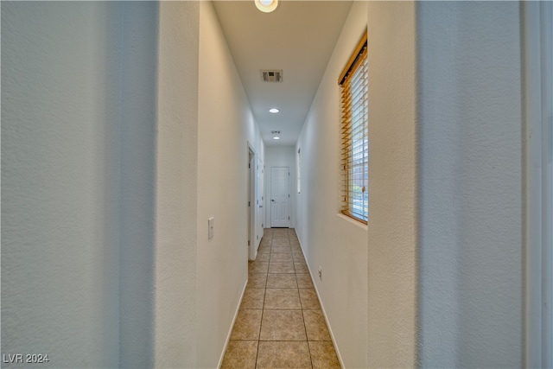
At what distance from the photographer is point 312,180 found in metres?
2.88

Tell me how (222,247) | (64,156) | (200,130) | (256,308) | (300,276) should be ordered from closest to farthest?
1. (64,156)
2. (200,130)
3. (222,247)
4. (256,308)
5. (300,276)

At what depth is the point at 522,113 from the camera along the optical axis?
59 cm

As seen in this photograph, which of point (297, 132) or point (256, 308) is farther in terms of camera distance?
point (297, 132)

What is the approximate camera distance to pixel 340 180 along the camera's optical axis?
5.49 ft

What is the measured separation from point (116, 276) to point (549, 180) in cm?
136

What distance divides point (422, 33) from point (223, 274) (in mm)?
1831

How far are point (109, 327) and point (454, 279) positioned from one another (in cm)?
108

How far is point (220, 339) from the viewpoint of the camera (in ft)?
5.05

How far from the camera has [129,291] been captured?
0.63 metres

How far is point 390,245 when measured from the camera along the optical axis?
0.70 meters

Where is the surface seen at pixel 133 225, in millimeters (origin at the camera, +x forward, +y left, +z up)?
(622, 463, -131)

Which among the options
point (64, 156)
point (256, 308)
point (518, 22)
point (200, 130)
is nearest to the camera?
point (64, 156)

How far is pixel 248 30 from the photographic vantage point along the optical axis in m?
1.54

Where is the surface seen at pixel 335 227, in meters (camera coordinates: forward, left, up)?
(1.69, -0.52, -0.38)

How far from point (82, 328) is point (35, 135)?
52 centimetres

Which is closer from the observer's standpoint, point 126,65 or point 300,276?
point 126,65

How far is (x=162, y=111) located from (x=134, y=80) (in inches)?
4.8

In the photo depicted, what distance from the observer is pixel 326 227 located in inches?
80.6

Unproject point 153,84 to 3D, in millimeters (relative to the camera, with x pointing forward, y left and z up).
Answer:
(629, 403, 328)

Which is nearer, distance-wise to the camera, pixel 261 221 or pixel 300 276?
pixel 300 276

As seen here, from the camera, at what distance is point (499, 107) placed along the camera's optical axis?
1.93 feet

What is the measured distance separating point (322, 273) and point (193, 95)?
2118 millimetres
